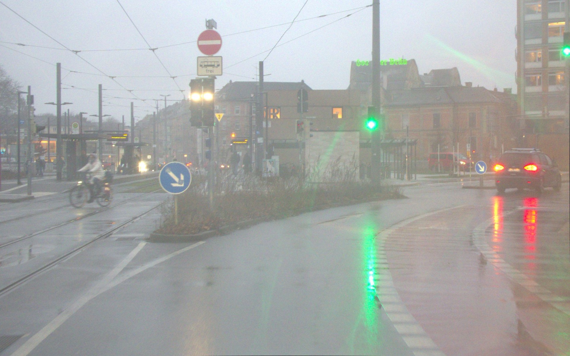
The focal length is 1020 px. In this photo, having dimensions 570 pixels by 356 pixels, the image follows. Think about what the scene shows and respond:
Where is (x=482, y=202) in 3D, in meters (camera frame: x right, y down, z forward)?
(8.93, 1.27, 45.61)

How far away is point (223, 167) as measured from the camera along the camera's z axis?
18895 millimetres

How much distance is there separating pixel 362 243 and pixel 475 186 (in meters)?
27.7

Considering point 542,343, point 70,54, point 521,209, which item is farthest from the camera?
point 521,209

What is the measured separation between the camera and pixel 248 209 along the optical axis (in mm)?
18857

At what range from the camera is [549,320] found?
10180 mm

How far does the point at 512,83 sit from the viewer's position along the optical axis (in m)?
45.1

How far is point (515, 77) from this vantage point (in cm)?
4509

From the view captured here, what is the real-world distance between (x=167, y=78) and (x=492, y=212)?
84.2 ft

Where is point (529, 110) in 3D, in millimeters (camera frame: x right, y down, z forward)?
(10986, -2836, 45295)

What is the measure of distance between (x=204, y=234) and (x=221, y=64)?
220 inches

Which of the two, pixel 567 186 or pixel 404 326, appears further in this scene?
pixel 567 186

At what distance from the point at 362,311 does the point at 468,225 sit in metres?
27.8

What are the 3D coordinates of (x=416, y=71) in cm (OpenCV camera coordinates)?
(601, -459, 4578)

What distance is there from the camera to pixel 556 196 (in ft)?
147

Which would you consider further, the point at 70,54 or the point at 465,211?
the point at 465,211

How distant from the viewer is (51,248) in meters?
18.5

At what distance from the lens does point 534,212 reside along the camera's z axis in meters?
40.7

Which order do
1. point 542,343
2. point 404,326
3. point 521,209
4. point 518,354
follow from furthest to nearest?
point 521,209
point 404,326
point 542,343
point 518,354

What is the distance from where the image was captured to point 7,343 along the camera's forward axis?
871 cm

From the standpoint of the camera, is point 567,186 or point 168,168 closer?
point 168,168

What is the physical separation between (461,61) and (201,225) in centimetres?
2877

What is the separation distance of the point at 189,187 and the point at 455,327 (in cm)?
977
